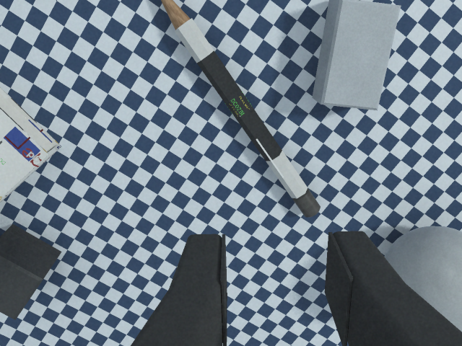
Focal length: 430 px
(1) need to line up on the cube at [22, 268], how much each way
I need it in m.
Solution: 0.114 m left and 0.062 m down
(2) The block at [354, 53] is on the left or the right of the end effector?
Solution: right
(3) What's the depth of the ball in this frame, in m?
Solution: 0.202 m
